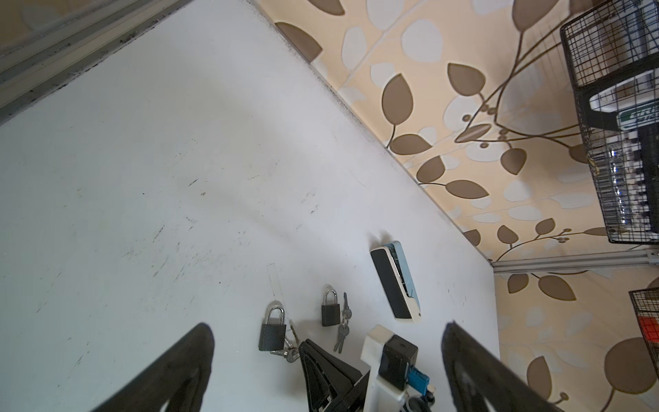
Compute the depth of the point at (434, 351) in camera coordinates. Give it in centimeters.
52 cm.

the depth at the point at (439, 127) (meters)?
0.55 m.

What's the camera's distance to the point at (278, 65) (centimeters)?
44 cm.

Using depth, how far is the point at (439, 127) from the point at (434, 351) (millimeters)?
483 mm.

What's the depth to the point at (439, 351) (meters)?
0.53 m.

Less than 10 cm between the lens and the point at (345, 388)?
No.

